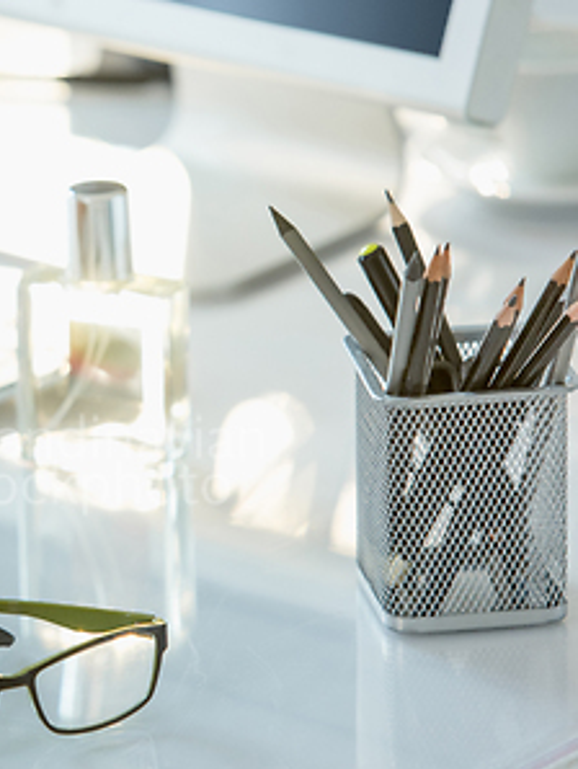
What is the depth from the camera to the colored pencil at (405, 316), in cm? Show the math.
Opposite edges: (418, 254), (392, 395)
Real size parallel to the image plane ≈ 6.1 cm
Size in pixels = sqrt((418 - 392)^2 + (395 - 254)^2) = 143 px
Focal length ≈ 3310 px
Depth = focal length * real size / size in pixels = 3310 * 6.1 / 143 = 141.2 cm
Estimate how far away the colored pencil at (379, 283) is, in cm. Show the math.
Opposite edges: (362, 250), (395, 317)
Real size parallel to the image plane ≈ 3.3 cm
Size in pixels = sqrt((395 - 362)^2 + (317 - 250)^2) = 75 px
Depth = focal length * real size / size in pixels = 3310 * 3.3 / 75 = 145.6 cm
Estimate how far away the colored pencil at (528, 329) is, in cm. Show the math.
Opposite edges: (577, 253), (499, 388)
Real size parallel to the image plane ≈ 6.8 cm
Size in pixels = sqrt((577 - 499)^2 + (388 - 253)^2) = 156 px
Depth = focal length * real size / size in pixels = 3310 * 6.8 / 156 = 144.3 cm
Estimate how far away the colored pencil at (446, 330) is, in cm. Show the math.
Opposite edges: (445, 247), (460, 387)
Real size parallel to the image plane ≈ 6.2 cm
Size in pixels = sqrt((460 - 445)^2 + (387 - 247)^2) = 141 px
Depth = focal length * real size / size in pixels = 3310 * 6.2 / 141 = 145.5 cm
